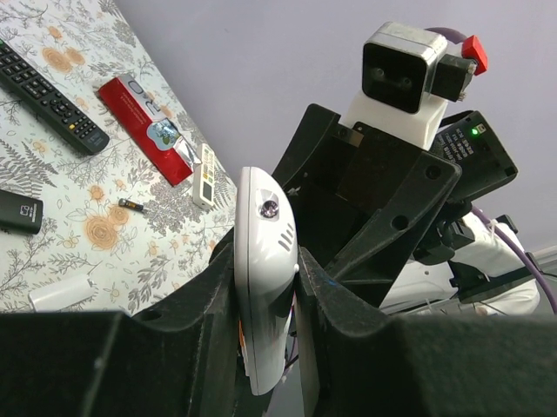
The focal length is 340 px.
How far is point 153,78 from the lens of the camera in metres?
0.670

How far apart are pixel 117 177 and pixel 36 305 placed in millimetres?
211

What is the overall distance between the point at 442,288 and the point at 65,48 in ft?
2.180

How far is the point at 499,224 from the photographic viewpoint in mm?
448

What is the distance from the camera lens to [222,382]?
8.8 centimetres

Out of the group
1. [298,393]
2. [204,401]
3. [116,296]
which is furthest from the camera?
[298,393]

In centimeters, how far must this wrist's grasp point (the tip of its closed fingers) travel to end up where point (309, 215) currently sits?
9.4

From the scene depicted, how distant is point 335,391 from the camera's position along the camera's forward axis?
6.2 cm

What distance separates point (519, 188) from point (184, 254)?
2.175ft

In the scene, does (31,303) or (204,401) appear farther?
(31,303)

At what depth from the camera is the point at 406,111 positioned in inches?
8.36

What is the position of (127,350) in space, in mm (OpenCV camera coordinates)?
(-17, 16, 39)

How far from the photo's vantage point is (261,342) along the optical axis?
0.393ft

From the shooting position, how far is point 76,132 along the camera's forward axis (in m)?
0.417

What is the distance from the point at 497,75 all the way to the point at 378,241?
2.026ft

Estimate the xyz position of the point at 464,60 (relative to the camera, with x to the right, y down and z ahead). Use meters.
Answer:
(0.105, -0.082, 0.183)

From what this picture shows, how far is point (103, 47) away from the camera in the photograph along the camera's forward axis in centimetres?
57.7

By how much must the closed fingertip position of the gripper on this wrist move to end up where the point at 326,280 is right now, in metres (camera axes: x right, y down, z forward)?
(0.018, 0.002, -0.048)

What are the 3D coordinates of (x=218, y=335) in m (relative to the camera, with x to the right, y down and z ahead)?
(-0.013, 0.029, 0.080)

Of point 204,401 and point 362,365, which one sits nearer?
point 362,365

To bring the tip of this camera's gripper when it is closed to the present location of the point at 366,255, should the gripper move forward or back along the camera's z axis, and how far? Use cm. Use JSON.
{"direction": "forward", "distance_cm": 2.6}

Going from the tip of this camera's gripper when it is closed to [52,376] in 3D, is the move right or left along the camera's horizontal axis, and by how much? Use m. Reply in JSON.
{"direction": "left", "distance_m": 0.018}

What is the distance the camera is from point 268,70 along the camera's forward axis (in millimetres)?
699

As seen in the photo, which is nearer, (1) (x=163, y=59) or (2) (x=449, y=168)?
(2) (x=449, y=168)

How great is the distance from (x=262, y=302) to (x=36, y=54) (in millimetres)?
523

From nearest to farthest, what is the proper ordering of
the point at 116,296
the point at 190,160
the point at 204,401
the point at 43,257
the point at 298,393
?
the point at 204,401
the point at 43,257
the point at 116,296
the point at 190,160
the point at 298,393

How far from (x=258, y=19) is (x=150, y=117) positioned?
315mm
